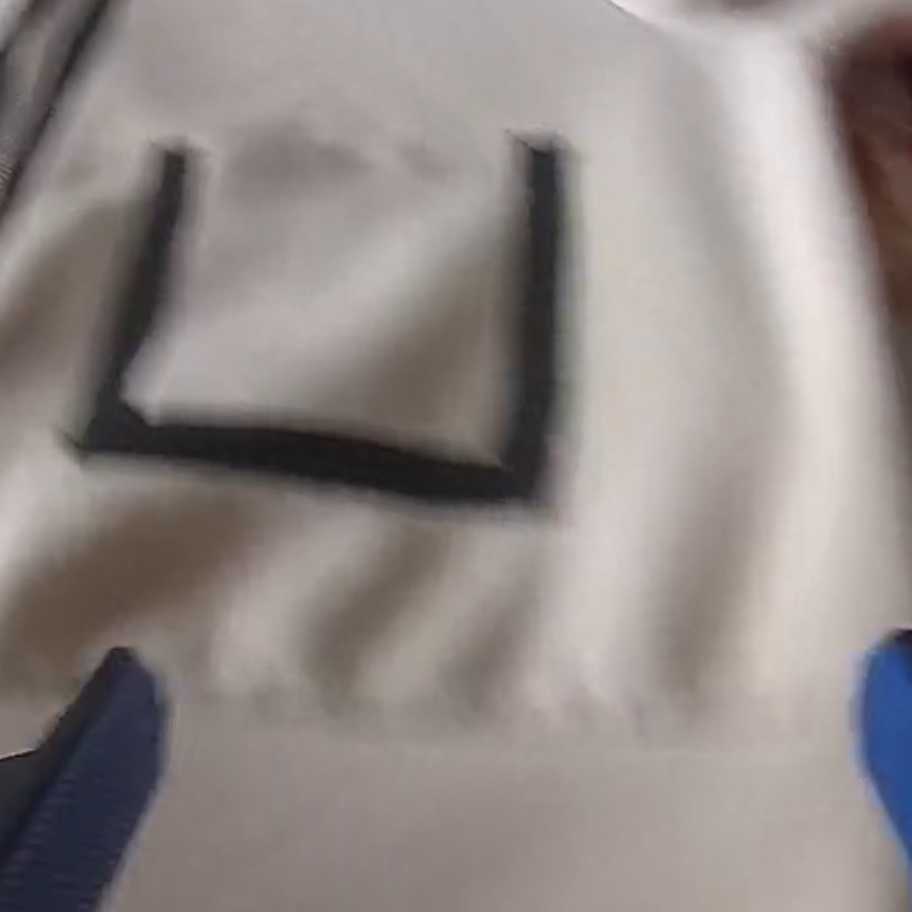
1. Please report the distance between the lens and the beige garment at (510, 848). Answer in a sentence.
The photo places the beige garment at (510, 848) at a depth of 188 mm.
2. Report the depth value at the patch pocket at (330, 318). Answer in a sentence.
The photo places the patch pocket at (330, 318) at a depth of 250 mm.
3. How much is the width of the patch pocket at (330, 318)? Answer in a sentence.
The true width of the patch pocket at (330, 318) is 115 mm.
